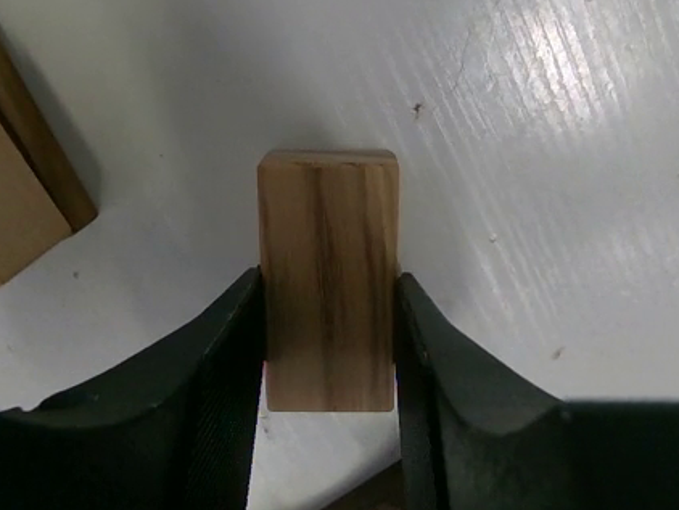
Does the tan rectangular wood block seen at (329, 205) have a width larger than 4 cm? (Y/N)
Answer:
N
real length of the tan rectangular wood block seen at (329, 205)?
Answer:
The longest visible dimension of the tan rectangular wood block seen at (329, 205) is 5.8 cm.
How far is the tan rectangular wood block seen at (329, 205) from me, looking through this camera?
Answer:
Measured from the camera, the tan rectangular wood block seen at (329, 205) is 13.0 cm away.
